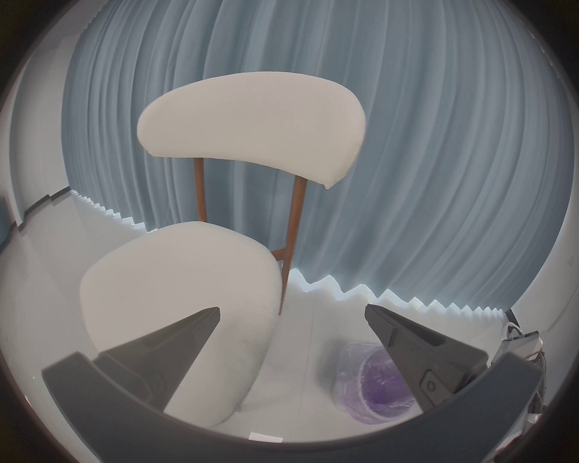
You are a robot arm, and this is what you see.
| the spot at pixel (x=188, y=258) depth estimate | 28.6 centimeters |
| distance from the spot at pixel (x=273, y=313) to the spot at pixel (x=159, y=175) | 79.3 centimeters |
| the spot at pixel (x=159, y=175) compared to the spot at pixel (x=273, y=313), nearer | the spot at pixel (x=273, y=313) |
